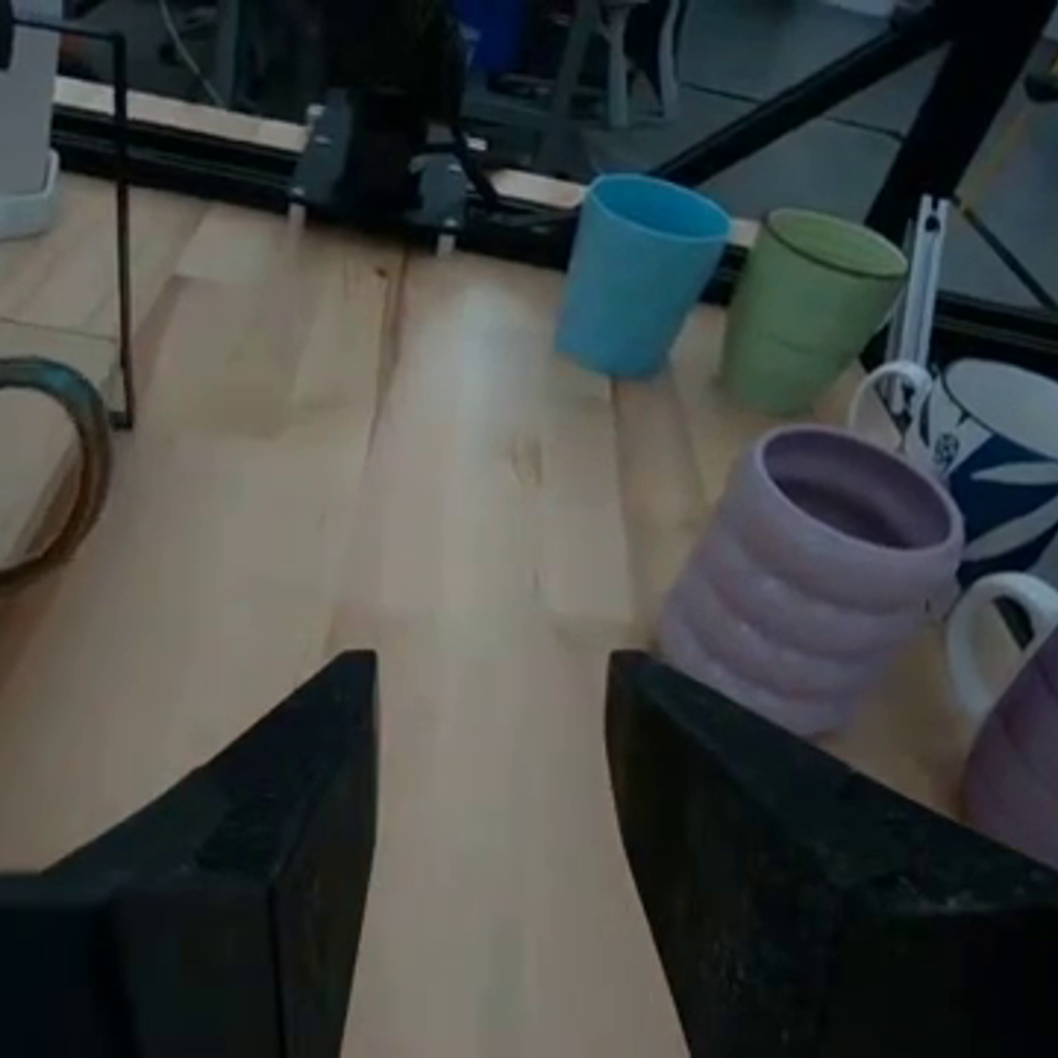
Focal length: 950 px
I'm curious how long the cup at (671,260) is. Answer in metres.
approx. 0.126 metres
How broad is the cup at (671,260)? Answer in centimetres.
approx. 7.8 centimetres
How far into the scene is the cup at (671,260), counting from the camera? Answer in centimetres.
approx. 54.7 centimetres
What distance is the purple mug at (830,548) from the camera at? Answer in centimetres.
approx. 33.0 centimetres
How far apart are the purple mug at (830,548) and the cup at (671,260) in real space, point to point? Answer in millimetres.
approx. 272 millimetres
